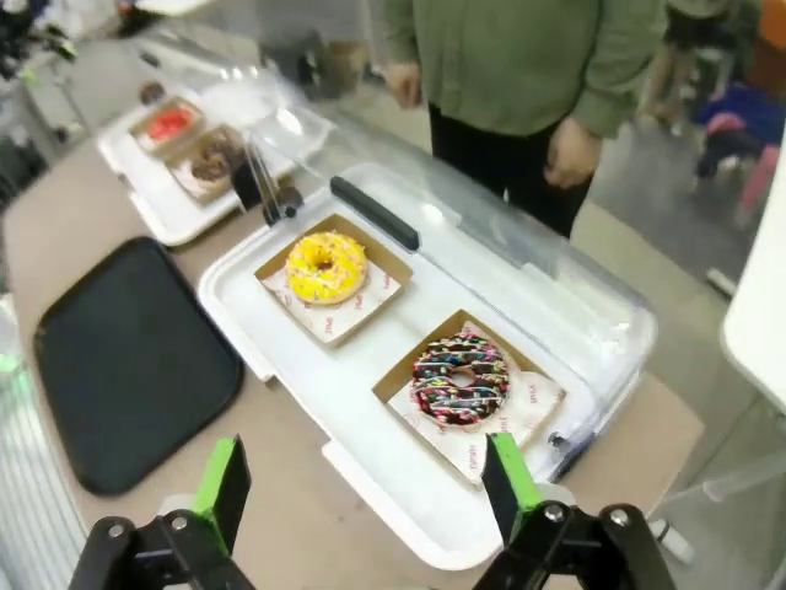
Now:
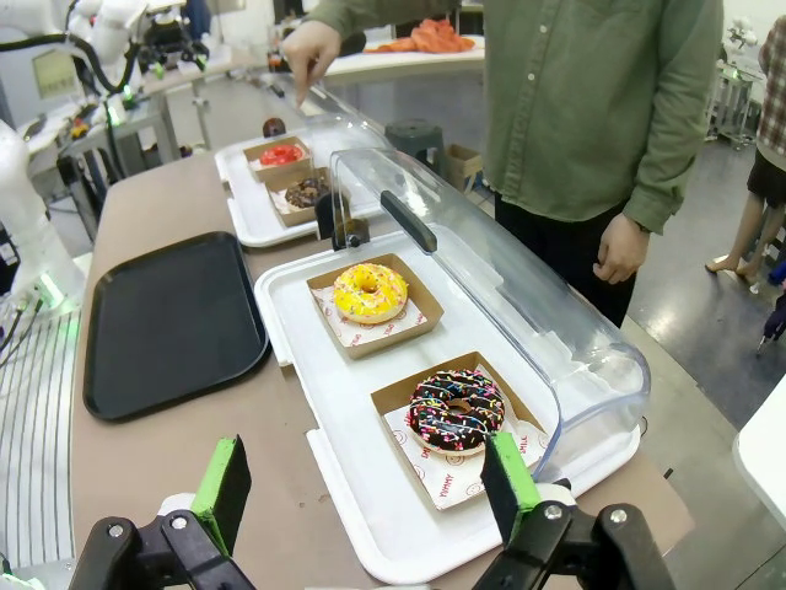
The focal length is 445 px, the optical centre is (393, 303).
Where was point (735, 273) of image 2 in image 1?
[653, 117]
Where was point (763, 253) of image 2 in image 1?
[680, 95]
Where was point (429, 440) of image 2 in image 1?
[445, 421]
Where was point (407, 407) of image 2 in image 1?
[409, 387]
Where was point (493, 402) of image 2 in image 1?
[496, 364]
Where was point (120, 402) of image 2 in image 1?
[117, 473]
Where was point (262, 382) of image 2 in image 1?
[249, 403]
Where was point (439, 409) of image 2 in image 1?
[446, 387]
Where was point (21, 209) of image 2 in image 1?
out of view
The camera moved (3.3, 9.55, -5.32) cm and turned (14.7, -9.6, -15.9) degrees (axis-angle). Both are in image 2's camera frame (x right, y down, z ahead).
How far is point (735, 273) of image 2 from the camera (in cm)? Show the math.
Match in image 1: (653, 117)
Lens distortion: too large to triangulate
Estimated depth ≈ 167.7 cm
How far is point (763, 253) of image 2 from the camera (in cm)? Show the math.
Match in image 1: (680, 95)
Lens distortion: too large to triangulate
Estimated depth ≈ 148.1 cm
